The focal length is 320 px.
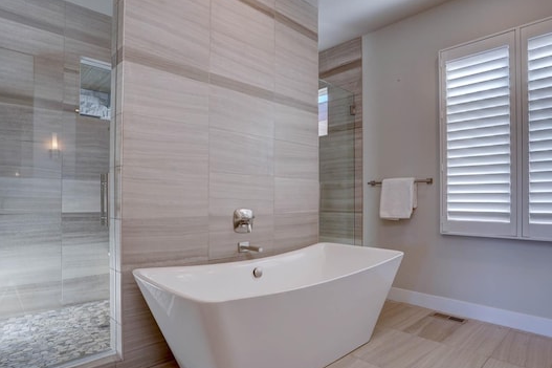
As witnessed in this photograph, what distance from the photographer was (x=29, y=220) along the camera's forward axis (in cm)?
240

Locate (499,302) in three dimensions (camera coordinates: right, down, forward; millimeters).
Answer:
(1737, 922, 2408)

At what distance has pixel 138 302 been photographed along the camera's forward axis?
178cm

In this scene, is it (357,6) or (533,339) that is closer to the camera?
(533,339)

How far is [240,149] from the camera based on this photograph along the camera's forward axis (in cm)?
230

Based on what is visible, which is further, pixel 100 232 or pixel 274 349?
pixel 100 232

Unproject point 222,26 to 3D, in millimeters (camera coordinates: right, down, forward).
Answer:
(-366, -1079, 2253)

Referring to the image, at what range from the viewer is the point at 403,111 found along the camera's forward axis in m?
3.04

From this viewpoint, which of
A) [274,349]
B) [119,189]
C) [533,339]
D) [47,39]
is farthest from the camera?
[47,39]

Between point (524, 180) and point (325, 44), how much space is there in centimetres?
242

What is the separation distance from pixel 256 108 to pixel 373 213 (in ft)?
5.46

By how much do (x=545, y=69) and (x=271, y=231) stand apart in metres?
2.26

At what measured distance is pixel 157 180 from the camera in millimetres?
1869

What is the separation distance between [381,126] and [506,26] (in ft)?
3.94

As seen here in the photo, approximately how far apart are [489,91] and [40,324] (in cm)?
366

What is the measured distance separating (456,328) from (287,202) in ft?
5.23

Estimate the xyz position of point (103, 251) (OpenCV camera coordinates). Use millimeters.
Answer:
(-1261, 492, 2347)

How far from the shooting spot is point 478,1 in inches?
103

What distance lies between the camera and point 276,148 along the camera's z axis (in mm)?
2560

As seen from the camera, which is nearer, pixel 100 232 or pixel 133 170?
pixel 133 170

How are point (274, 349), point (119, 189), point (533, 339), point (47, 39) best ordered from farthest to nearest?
point (47, 39)
point (533, 339)
point (119, 189)
point (274, 349)

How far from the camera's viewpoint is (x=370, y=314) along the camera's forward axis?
2009 millimetres

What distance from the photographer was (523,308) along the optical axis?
2291 mm
